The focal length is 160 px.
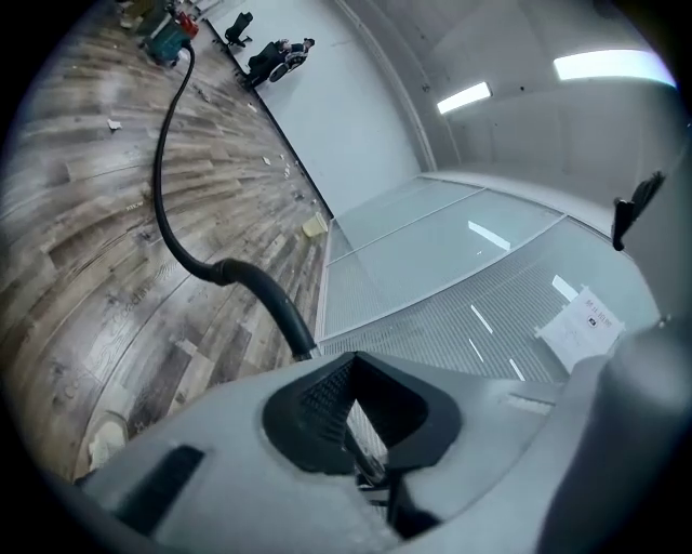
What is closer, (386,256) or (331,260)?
(386,256)

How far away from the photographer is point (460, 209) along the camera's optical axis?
148.9 cm

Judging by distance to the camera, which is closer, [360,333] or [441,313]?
[441,313]

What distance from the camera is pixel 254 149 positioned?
1.45 m

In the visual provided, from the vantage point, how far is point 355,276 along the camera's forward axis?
61.10 inches

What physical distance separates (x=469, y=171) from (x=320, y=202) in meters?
3.05

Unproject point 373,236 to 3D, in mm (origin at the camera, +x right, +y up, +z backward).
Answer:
(284, 480, -2011)

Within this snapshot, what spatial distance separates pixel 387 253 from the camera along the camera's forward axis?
155.9cm

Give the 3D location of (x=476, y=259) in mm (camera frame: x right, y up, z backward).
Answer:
(854, 106, -956)

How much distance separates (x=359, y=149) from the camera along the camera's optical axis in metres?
3.04

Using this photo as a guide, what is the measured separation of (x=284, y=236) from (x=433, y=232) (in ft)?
4.59

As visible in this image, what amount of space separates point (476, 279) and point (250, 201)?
5.565 feet

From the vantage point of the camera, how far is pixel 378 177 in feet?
11.13

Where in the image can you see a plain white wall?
(358, 109)

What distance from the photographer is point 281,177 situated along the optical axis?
1926 mm

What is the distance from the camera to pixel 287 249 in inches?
54.45

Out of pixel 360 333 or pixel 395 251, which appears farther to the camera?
pixel 395 251

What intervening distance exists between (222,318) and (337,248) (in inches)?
72.47
